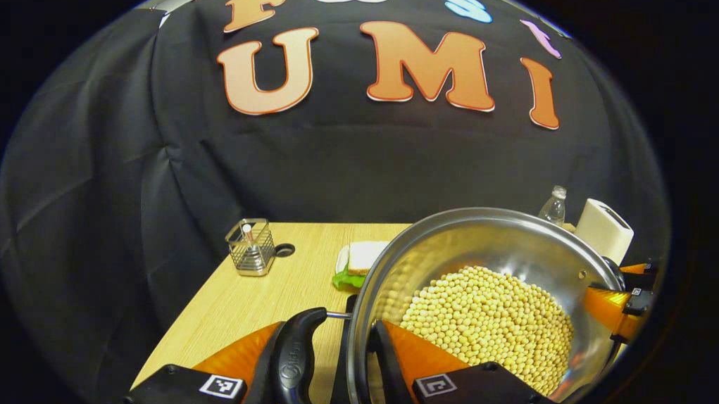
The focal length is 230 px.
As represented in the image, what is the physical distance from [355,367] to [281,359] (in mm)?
37

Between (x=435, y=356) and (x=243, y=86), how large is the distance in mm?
686

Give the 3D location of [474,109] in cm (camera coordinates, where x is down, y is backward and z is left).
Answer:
(-28.0, -48.2, -31.1)

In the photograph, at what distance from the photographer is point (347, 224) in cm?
62.1

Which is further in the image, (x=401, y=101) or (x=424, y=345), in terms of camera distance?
(x=401, y=101)

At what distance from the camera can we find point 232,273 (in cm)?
39.0

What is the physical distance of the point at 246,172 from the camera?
609mm

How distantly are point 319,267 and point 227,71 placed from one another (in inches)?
25.66

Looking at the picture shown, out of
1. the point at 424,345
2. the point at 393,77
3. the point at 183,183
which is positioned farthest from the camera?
the point at 183,183

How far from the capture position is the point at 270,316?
0.294 meters

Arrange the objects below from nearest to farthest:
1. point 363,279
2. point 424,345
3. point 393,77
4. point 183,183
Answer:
1. point 424,345
2. point 363,279
3. point 393,77
4. point 183,183

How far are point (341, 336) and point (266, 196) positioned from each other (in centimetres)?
52.9

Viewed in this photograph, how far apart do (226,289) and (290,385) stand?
1.233 feet

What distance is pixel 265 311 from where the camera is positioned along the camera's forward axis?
0.304 m

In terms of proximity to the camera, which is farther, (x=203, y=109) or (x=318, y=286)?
(x=203, y=109)

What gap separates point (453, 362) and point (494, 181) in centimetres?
64.3

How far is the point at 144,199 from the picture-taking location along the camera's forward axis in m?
0.409

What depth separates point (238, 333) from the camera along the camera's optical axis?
9.75 inches

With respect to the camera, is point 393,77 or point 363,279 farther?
point 393,77

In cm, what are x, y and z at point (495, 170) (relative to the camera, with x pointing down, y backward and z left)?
(-11.3, -56.3, -40.2)

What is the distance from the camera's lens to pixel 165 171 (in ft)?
1.556

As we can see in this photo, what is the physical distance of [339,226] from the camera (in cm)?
60.4

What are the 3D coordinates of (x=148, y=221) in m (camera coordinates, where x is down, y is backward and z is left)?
(0.044, -0.417, 0.592)
